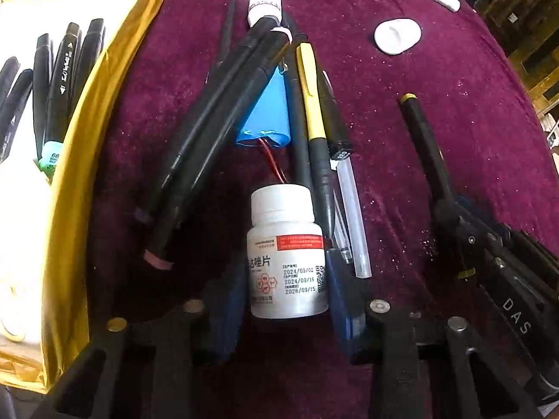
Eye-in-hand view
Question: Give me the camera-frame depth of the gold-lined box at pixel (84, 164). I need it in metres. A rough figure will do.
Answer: 0.10

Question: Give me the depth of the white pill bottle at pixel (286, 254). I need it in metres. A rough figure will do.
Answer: 0.10

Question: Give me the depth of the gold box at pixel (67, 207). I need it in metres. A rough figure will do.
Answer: 0.08

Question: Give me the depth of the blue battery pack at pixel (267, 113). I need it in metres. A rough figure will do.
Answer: 0.14

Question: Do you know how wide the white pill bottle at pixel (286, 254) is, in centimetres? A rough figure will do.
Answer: 3

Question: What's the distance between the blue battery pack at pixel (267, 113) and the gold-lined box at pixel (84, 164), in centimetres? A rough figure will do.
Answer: 10

